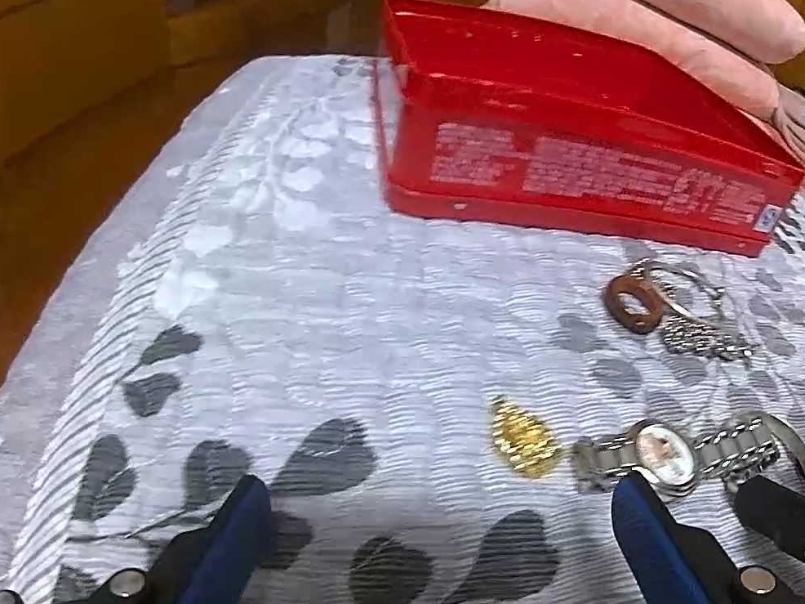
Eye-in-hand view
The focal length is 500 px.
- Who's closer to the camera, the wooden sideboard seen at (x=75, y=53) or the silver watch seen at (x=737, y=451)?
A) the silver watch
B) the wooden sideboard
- A) the silver watch
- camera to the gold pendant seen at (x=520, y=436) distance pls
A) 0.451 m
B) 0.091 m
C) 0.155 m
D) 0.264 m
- C) 0.155 m
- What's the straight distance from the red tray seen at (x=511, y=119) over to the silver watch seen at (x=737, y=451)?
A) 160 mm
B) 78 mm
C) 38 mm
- A) 160 mm
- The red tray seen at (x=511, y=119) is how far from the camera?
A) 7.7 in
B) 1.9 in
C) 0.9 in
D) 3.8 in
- A) 7.7 in
